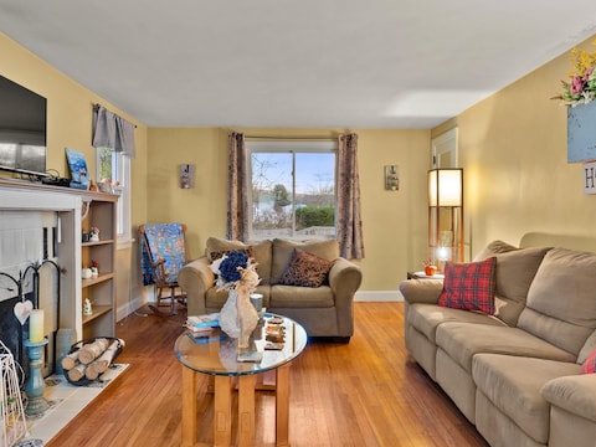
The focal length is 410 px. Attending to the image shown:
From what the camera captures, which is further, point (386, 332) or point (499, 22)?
point (386, 332)

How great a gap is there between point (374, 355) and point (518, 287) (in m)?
1.30

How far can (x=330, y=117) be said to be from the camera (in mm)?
4904

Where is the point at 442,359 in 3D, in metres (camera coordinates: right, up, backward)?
(0.94, -0.89, -2.66)

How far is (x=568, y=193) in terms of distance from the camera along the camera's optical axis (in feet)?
9.73

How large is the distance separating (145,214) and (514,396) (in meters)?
4.86

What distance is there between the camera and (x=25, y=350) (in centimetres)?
273

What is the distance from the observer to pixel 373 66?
3250 millimetres

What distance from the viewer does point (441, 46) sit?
9.46 ft

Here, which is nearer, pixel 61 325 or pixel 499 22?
pixel 499 22

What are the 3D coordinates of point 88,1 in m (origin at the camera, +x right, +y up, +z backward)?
(-1.17, 1.24, -2.28)

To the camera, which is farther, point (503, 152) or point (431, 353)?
point (503, 152)

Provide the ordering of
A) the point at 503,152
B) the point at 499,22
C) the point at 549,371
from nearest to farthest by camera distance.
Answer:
the point at 549,371
the point at 499,22
the point at 503,152

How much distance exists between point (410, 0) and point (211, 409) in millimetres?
2700

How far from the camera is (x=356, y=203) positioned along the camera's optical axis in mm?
5479

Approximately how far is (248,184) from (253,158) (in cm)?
37

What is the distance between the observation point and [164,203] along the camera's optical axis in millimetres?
5541

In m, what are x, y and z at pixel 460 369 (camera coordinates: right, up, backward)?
(0.95, -0.86, -2.40)

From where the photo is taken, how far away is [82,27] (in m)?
2.60

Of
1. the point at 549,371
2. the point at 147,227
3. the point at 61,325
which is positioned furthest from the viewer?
the point at 147,227

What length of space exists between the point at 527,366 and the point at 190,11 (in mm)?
2641

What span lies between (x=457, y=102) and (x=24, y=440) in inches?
177

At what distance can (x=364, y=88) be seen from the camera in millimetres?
3807
